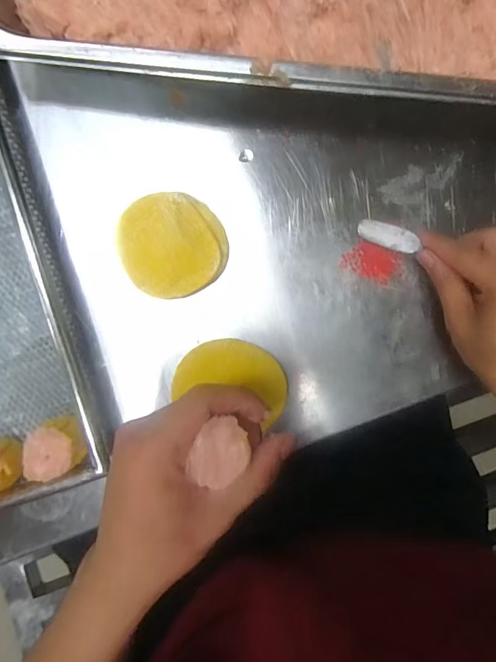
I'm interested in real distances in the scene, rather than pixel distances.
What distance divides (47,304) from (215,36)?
8.69 inches

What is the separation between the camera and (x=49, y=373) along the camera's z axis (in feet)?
1.120

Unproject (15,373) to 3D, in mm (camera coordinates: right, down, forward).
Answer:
(-169, 27, 345)

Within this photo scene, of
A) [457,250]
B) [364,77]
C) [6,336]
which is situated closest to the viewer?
[364,77]

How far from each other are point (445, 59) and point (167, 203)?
0.241 meters

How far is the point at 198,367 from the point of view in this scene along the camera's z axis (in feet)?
1.060

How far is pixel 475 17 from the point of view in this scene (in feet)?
0.957

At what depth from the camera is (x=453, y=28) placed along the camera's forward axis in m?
0.296

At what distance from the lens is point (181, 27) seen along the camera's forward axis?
0.909 feet

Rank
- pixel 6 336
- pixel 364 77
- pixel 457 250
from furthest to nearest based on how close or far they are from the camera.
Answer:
pixel 6 336
pixel 457 250
pixel 364 77

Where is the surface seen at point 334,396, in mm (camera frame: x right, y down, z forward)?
(77, 53, 391)

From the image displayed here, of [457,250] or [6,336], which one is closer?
[457,250]

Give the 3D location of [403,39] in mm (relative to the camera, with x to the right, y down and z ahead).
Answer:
(123, -232, 313)

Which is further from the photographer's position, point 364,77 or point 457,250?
point 457,250

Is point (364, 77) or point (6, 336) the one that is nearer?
point (364, 77)

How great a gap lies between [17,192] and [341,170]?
0.789 ft

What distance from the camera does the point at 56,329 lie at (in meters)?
0.323

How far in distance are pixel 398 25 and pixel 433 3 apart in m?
0.029

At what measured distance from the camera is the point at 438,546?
0.455 m

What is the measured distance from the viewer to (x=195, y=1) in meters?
0.280

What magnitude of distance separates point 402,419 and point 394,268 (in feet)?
0.641

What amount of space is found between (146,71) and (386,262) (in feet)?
0.738

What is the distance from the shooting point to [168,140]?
0.417 meters
